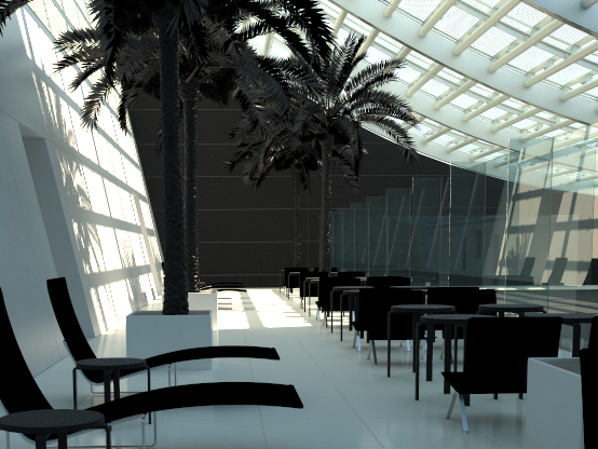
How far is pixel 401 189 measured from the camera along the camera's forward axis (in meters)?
19.8

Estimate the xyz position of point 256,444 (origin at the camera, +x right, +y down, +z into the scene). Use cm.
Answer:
(-30, 157, 662)

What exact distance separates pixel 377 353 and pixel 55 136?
7194 mm

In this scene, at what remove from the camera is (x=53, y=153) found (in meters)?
15.7

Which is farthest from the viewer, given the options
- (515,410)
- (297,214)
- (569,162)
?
(297,214)

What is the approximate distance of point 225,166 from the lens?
3390cm

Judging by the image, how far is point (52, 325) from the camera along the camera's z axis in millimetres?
11984

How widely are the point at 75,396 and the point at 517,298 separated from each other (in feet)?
19.1

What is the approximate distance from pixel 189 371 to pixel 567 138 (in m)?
4.96

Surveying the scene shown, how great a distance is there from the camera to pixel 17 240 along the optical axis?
1127cm

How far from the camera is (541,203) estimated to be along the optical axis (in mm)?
11248

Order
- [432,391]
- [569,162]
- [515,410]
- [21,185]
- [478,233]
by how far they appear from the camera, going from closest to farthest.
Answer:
[515,410], [432,391], [569,162], [21,185], [478,233]

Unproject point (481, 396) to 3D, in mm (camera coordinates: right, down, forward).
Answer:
(1732, 1628, 8859)

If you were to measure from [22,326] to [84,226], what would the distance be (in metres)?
6.96

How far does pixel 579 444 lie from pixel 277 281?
30.9 m

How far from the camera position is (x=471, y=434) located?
6997 millimetres

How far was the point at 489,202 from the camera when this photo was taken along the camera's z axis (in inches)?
545

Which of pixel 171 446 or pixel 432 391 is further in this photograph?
pixel 432 391

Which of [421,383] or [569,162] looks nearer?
[421,383]

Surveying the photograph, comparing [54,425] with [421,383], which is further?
[421,383]

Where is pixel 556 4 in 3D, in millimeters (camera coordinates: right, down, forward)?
(4595, -3855, 17979)

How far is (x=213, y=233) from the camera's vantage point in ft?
118

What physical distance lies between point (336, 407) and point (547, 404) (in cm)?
261
